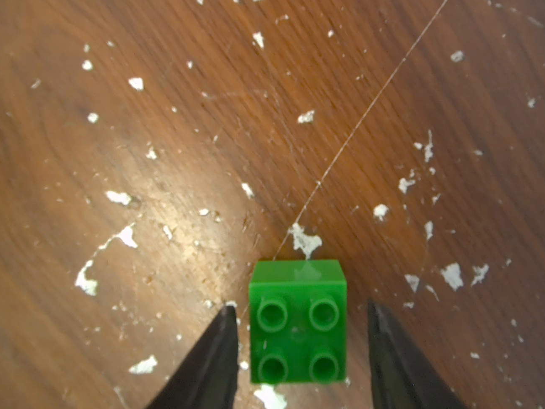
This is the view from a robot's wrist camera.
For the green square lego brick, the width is 0.03m.
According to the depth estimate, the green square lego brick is 0.09m from the camera.
